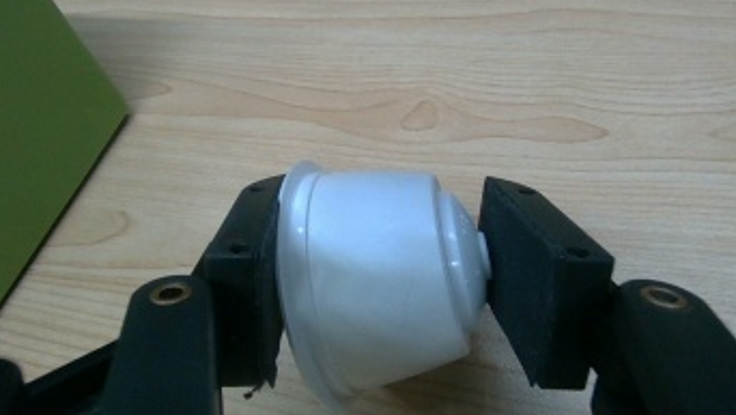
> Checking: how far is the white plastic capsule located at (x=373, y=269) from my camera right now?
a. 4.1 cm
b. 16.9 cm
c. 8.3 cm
c
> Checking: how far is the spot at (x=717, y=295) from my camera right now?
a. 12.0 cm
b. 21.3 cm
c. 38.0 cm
a
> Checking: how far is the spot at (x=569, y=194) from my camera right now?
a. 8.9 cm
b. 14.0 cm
b
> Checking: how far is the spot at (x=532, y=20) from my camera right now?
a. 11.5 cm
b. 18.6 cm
b
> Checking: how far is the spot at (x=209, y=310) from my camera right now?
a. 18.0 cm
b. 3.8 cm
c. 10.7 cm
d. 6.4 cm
d
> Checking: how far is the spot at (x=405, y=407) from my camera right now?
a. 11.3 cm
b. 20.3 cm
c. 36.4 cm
a
